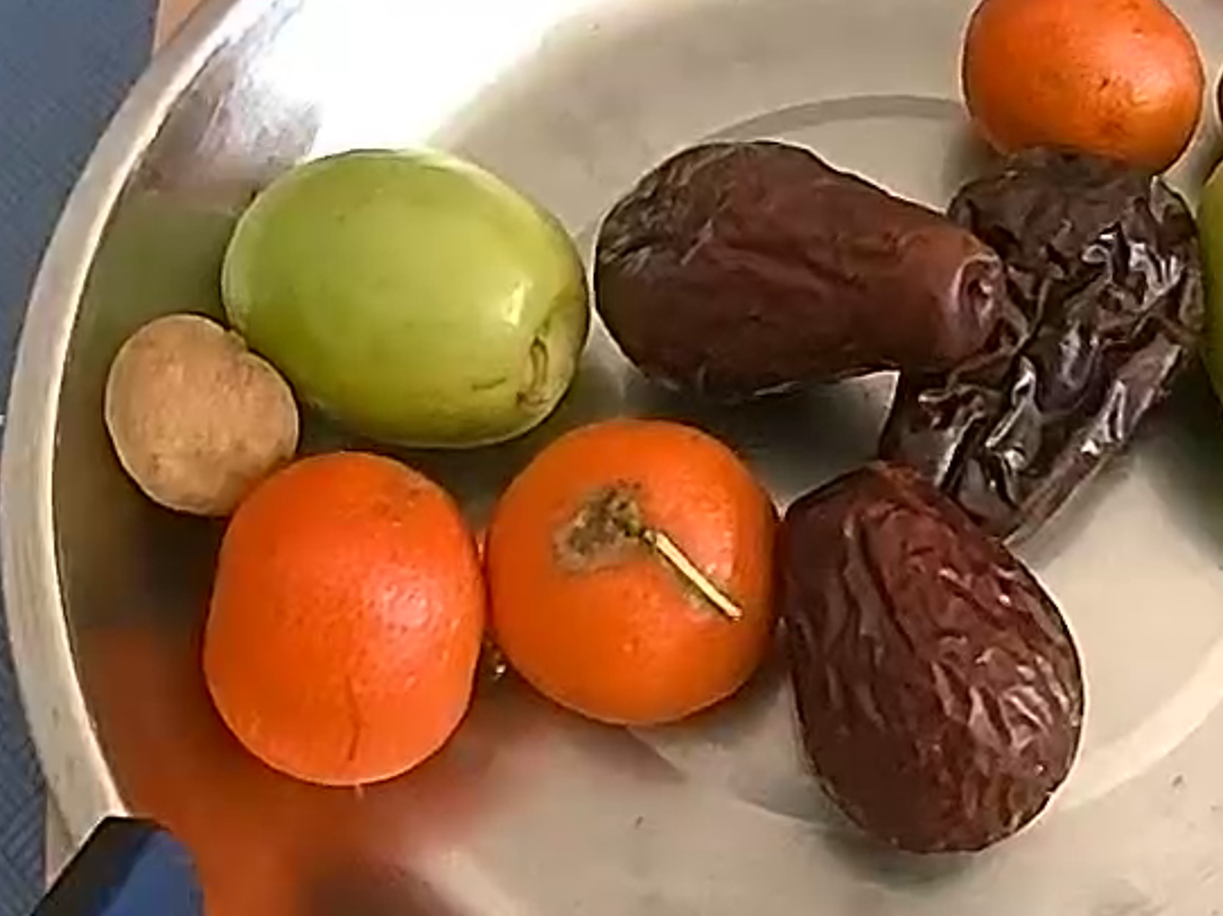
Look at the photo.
Length of the straight line joining the wrinkled dark date @ (935, 668) and the small brown round fruit @ (195, 414), in inches? Round it. Tell me briefly. Answer: Just about 4 inches.
With the gripper opened to 0.8 inches, will the wrinkled dark date @ (935, 668) fit between the fingers? Answer: No
